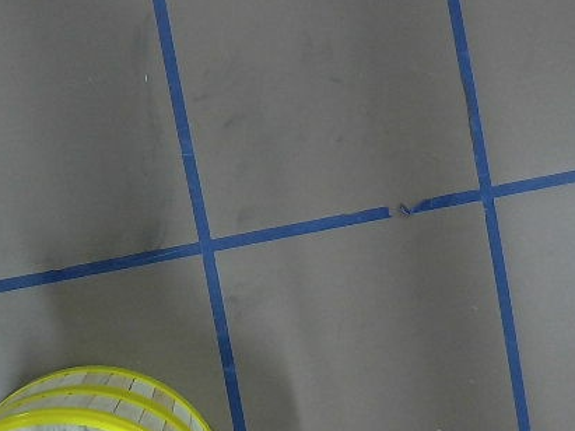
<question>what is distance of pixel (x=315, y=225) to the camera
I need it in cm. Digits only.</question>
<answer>53.9</answer>
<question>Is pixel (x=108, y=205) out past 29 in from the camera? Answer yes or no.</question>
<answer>No</answer>
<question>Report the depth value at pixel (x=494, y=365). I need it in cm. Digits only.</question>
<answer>55.7</answer>
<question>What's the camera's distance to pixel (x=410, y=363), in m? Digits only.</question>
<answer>0.551</answer>
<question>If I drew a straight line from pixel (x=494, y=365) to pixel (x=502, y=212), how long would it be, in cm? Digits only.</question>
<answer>13.1</answer>
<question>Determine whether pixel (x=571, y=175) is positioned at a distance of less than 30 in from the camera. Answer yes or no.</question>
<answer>Yes</answer>
